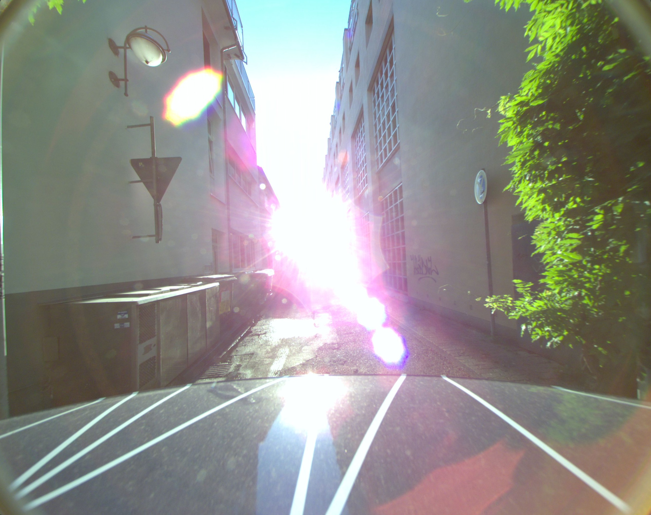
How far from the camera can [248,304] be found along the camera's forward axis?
8723mm

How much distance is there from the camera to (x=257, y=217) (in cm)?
1257

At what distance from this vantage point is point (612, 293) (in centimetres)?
163

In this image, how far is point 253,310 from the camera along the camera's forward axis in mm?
8681

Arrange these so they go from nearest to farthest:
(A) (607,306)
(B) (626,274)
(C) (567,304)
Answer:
(B) (626,274)
(A) (607,306)
(C) (567,304)

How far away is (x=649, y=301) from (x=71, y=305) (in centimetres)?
548

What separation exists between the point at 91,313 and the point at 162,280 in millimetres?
1716

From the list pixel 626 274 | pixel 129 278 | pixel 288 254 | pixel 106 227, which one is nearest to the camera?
pixel 626 274

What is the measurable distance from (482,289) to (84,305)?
20.7 ft

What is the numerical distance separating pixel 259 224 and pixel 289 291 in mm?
4817

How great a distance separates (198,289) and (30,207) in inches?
109

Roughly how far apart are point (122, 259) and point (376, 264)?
973 centimetres

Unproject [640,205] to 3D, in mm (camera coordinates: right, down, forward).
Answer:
(1844, -319, 1342)

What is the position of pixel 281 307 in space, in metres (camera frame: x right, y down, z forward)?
(-1.91, 2.00, 9.74)

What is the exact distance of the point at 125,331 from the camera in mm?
2435

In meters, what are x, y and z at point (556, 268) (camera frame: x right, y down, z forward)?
(1.79, 0.07, 1.79)

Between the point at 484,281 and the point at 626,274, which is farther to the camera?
the point at 484,281

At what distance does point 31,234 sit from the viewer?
2.43m

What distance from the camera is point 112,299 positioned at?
3.36 m

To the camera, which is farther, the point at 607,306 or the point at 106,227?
the point at 106,227

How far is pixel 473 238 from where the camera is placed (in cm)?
463

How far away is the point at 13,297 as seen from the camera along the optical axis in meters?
2.17

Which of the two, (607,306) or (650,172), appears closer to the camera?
(650,172)
